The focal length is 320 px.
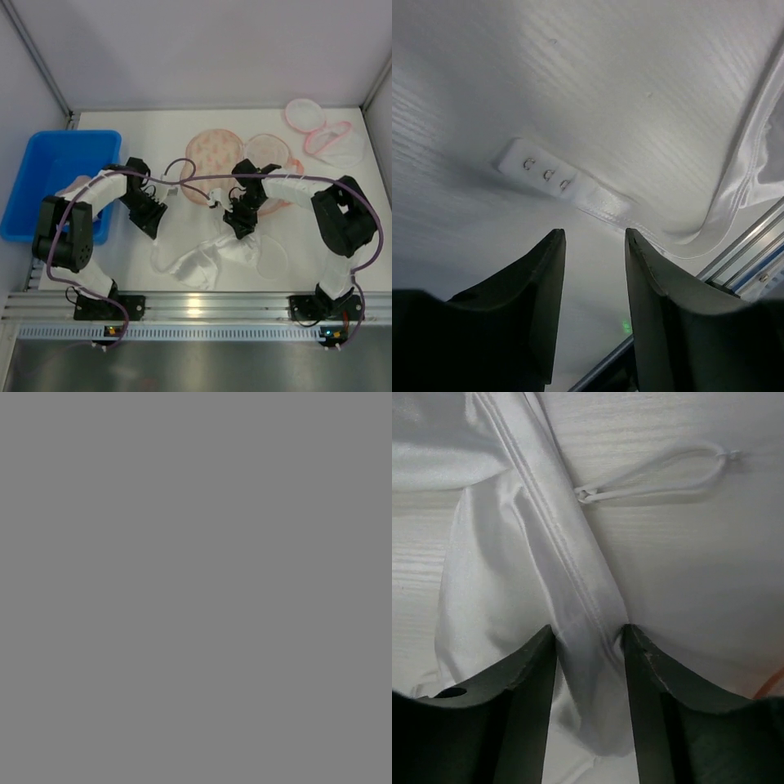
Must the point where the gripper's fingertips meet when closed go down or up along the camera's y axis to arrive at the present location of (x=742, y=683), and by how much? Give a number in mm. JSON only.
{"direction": "down", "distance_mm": 22}

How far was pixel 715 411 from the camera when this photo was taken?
0.109 meters

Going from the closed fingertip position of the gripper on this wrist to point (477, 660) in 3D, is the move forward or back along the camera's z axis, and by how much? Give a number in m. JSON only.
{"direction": "forward", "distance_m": 0.023}

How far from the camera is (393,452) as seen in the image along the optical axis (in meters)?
0.149

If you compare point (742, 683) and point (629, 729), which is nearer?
point (742, 683)

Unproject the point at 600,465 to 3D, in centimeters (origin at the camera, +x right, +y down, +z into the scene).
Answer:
(0.5, -4.9, 12.8)

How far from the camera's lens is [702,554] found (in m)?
0.128

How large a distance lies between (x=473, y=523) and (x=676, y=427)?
96 mm

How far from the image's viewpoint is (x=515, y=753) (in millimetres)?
72

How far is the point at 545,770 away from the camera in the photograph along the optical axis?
205 mm

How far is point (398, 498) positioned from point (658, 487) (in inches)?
5.20

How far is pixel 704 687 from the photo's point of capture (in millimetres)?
80

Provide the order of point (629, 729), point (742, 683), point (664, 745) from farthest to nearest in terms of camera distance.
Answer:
1. point (629, 729)
2. point (742, 683)
3. point (664, 745)

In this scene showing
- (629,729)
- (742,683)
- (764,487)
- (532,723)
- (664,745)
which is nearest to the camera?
(664,745)

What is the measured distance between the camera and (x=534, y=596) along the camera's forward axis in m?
0.152

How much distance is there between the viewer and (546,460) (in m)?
0.129

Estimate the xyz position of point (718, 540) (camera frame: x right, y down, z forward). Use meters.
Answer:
(0.051, -0.019, 0.124)

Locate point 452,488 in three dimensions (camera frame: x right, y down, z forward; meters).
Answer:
(-0.063, -0.046, 0.150)

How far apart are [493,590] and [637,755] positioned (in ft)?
0.321

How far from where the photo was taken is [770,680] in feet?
0.438

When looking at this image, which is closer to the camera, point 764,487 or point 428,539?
point 764,487

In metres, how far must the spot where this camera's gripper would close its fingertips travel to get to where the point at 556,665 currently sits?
0.021

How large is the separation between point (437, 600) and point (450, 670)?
0.132ft

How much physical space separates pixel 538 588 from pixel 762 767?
123 millimetres

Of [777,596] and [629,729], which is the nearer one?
[777,596]

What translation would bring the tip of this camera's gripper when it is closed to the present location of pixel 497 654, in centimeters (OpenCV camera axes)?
(-4.8, 1.3, 1.9)

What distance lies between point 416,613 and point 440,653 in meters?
0.030
